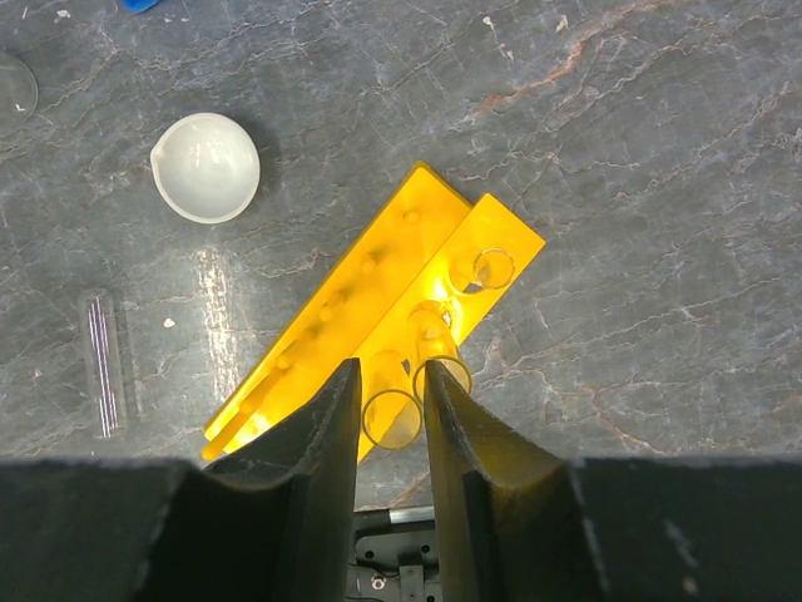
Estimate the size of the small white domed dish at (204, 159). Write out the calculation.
Physical size ≈ 6.6 cm
Endpoints: (168, 129), (246, 207)
Size in pixels = √((246 - 168)² + (207 - 129)²) = 110 px
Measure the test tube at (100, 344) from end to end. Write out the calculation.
Physical size ≈ 10.4 cm
Endpoints: (94, 289), (111, 436)
Size in pixels = √((111 - 94)² + (436 - 289)²) = 148 px
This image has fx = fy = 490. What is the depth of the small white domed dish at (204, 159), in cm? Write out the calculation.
Depth = focal length · physical size / size in pixels = 490 · 6.6 / 110 = 29.4 cm
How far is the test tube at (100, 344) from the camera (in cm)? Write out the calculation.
Depth = focal length · physical size / size in pixels = 490 · 10.4 / 148 = 34.4 cm
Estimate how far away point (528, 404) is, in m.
0.344
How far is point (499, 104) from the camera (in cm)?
31.7
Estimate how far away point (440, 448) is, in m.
0.100
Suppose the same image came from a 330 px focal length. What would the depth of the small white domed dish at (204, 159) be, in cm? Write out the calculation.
Depth = focal length · physical size / size in pixels = 330 · 6.6 / 110 = 19.8 cm
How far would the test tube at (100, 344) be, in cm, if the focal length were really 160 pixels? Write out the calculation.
Depth = focal length · physical size / size in pixels = 160 · 10.4 / 148 = 11.2 cm
